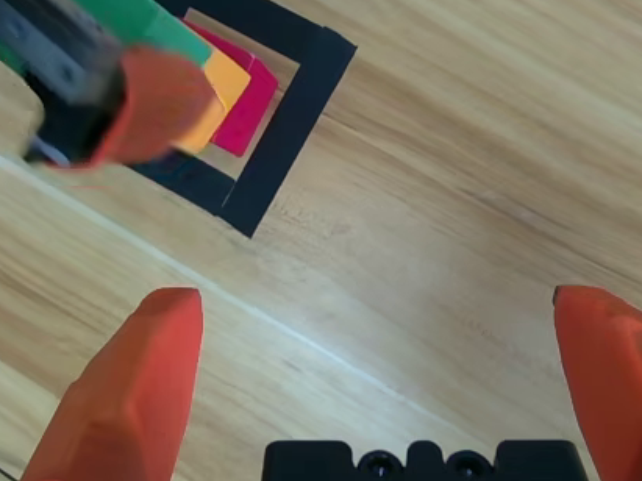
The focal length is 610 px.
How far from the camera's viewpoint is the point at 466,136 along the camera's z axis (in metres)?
0.28

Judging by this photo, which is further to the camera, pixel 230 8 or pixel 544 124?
pixel 230 8

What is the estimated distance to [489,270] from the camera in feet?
0.90

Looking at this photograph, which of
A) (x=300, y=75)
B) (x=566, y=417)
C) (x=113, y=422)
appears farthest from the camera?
(x=300, y=75)

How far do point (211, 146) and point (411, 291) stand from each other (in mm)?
118

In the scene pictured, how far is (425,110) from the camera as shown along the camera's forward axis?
0.922ft

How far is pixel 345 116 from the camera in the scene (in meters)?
0.29

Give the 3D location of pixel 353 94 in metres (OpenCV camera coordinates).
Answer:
(0.016, -0.067, 0.287)

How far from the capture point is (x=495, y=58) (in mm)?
276

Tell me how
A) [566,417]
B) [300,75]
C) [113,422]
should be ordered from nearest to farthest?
[113,422] → [566,417] → [300,75]

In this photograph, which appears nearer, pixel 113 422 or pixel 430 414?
pixel 113 422

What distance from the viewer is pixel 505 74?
0.902 ft

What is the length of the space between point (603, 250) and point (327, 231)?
0.410 ft

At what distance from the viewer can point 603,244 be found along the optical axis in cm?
26.5

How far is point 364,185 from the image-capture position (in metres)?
0.28

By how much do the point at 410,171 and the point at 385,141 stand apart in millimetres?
18

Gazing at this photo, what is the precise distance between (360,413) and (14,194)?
0.669 ft

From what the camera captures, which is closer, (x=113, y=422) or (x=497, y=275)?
(x=113, y=422)

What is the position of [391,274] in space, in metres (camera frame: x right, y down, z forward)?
(0.033, 0.016, 0.282)

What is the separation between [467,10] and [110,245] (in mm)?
203

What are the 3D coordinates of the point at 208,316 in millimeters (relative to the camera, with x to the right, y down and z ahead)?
(-54, 37, 297)

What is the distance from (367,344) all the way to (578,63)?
158 millimetres

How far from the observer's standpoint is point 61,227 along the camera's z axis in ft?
1.02
